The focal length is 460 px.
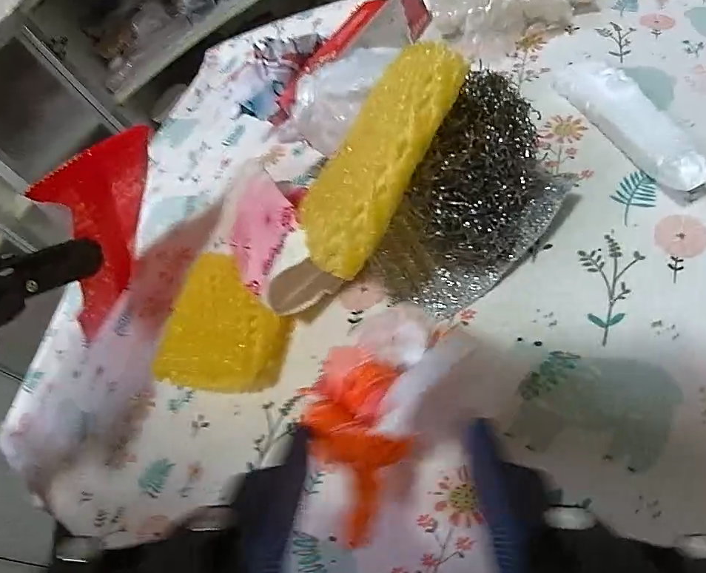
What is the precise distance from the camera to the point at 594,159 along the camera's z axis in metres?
0.18

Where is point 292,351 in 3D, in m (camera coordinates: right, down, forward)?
(-0.026, 0.028, 0.192)

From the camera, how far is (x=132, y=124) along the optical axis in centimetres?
85.8

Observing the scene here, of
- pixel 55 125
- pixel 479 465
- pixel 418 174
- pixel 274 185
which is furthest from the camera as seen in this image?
pixel 55 125

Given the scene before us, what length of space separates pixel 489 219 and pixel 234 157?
0.21 m

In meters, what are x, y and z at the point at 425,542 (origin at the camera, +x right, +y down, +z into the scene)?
(0.022, 0.082, 0.128)

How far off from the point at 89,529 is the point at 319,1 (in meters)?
1.32

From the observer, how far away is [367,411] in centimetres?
12.1

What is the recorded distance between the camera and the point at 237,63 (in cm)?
39.7

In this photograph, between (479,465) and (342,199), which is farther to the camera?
(342,199)

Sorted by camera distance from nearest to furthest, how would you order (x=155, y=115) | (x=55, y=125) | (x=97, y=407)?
(x=97, y=407) → (x=55, y=125) → (x=155, y=115)

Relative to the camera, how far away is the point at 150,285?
0.27 meters

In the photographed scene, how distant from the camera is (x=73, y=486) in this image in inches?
8.27

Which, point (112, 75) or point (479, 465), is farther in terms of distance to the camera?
point (112, 75)

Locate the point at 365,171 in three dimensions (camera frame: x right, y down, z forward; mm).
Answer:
(4, -34, 133)

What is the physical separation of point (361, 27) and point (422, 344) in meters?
0.20

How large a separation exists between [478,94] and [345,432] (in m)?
0.11

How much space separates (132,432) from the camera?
21.2 centimetres

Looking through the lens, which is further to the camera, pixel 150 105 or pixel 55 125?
pixel 150 105

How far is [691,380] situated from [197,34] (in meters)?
1.00

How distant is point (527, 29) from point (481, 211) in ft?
0.53

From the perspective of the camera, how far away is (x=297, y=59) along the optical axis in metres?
0.24

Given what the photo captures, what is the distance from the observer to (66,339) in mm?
292
